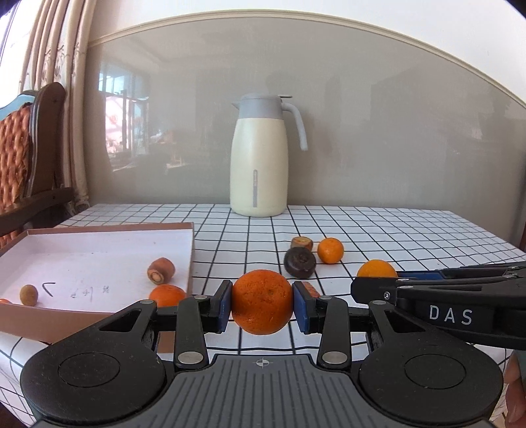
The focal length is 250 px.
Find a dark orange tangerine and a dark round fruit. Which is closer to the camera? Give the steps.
Dark orange tangerine: at (262, 301), depth ≈ 12.9 cm
Dark round fruit: at (300, 262), depth ≈ 30.5 cm
Compare the depths: 12.9 < 30.5
Closer to the camera: dark orange tangerine
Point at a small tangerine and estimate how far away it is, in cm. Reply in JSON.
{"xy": [330, 251], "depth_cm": 33.6}
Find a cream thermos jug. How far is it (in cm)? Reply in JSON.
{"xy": [258, 158], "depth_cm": 50.0}
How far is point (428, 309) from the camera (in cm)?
7.8
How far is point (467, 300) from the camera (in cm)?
6.1
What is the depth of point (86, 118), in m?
0.574
